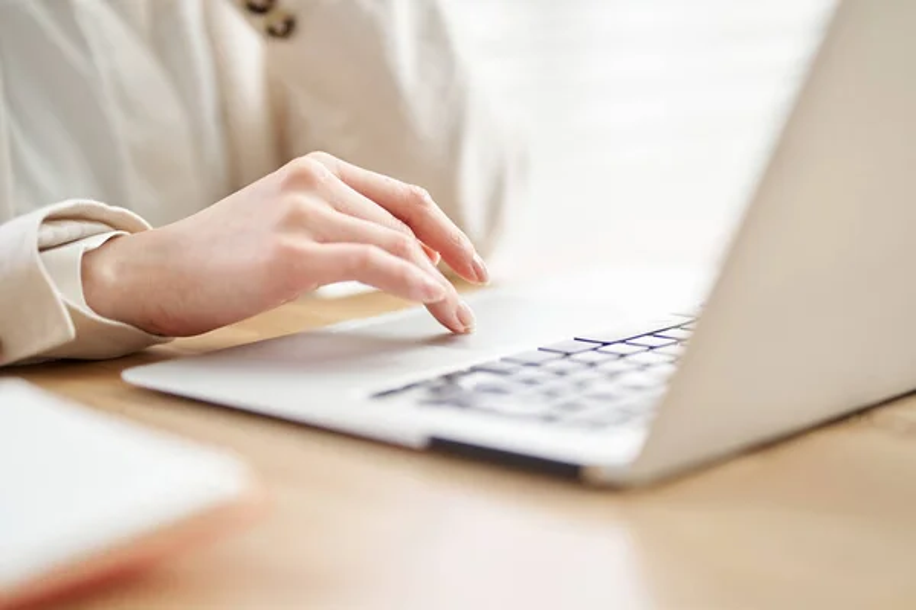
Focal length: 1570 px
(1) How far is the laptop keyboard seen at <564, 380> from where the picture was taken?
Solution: Roughly 65.3 cm.
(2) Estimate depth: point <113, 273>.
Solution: Looks like 83.2 cm.
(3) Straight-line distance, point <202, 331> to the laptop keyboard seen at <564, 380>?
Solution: Close to 26.0 cm.
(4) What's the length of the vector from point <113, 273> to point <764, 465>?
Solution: Looks like 38.6 cm.
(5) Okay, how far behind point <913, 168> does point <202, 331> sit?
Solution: It's 24.4 cm deeper.
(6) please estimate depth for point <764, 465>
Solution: 60.1 cm or so.
